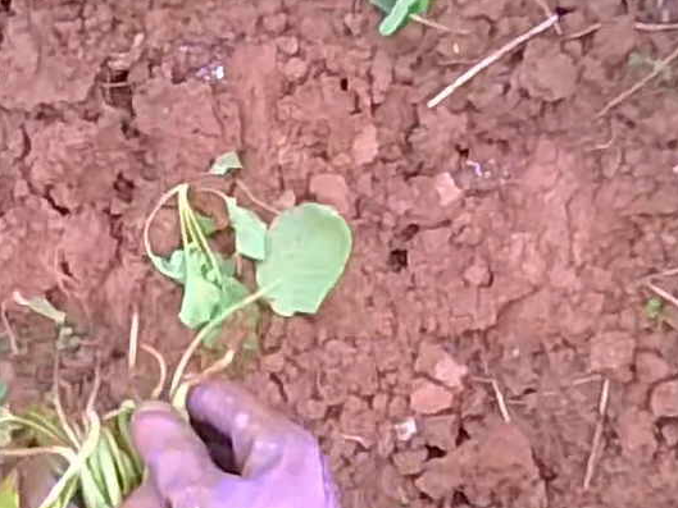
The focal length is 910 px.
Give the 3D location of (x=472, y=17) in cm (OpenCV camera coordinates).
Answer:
(14.5, -26.1, 102.3)

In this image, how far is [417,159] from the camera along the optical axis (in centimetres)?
104.8

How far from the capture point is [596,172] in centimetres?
104.2

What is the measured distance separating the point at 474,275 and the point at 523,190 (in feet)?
0.378

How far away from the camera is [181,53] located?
106.5cm

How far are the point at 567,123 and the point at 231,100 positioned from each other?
38.1cm

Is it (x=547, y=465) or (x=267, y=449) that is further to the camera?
(x=547, y=465)

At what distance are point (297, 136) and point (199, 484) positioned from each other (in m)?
0.694

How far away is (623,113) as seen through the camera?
1.019 m

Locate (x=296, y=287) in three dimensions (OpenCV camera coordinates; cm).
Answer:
(-2.0, 1.5, 42.1)

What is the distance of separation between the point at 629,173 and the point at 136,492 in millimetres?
769

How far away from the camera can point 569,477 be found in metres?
1.048

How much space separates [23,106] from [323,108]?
338 mm

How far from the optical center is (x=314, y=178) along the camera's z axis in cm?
102.0

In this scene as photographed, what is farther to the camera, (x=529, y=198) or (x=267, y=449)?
(x=529, y=198)

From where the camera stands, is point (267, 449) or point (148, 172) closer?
point (267, 449)

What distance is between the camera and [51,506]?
15.25 inches

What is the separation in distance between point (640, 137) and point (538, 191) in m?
0.122

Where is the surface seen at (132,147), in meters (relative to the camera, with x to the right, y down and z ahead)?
(-0.246, -0.127, 1.072)

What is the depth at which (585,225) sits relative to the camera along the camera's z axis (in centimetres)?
105.4

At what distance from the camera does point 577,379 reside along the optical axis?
1025 millimetres
